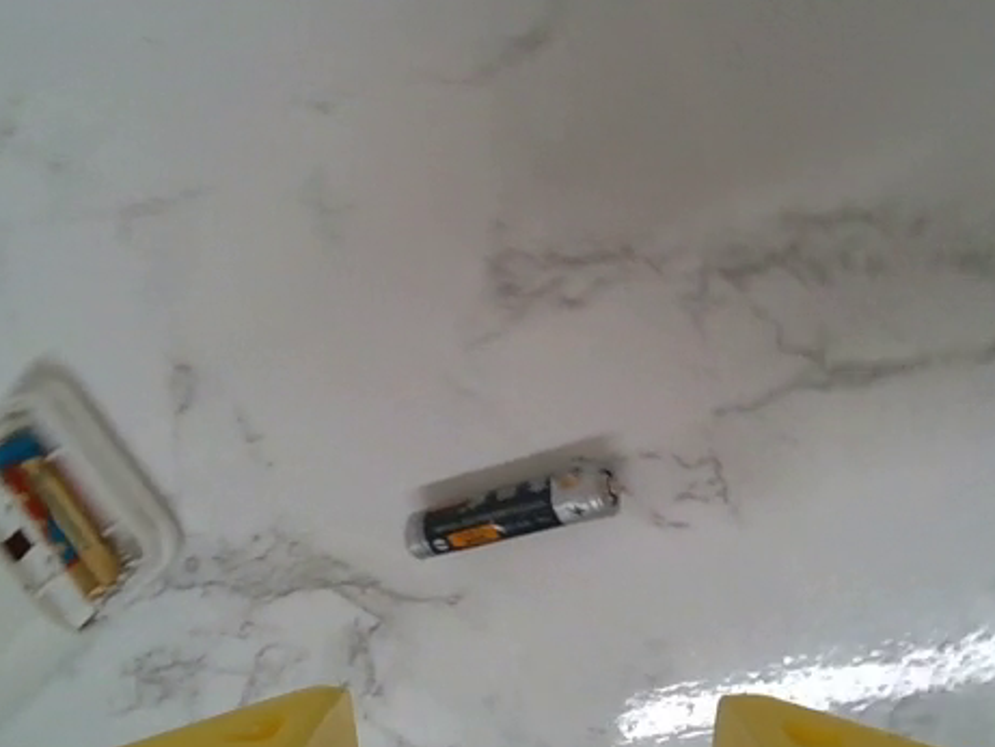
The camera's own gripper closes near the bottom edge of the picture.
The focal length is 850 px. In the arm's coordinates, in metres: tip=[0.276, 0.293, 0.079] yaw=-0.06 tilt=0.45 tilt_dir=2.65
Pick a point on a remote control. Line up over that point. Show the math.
Remote control: pixel (14, 540)
Spot straight below the gripper: (687, 525)
Error right in the picture ≈ -0.158 m
Error up in the picture ≈ -0.024 m
Picture right, in the arm's axes = (cos(yaw), sin(yaw)) = (cos(-0.06), sin(-0.06)) = (0.998, -0.060)
Picture up, in the arm's axes = (-sin(yaw), cos(yaw)) = (0.060, 0.998)
Move = error right × picture right + error up × picture up = -0.158 × (0.998, -0.060) + (-0.024) × (0.060, 0.998) = (-0.159, -0.014) m
New position = tip + move = (0.276, 0.293) + (-0.159, -0.014) = (0.117, 0.279) m
Distance to move = √((-0.159)² + (-0.014)²) = 0.160 m
Already lined up (within 0.02 m)? 0.160 ≥ 0.02, so no
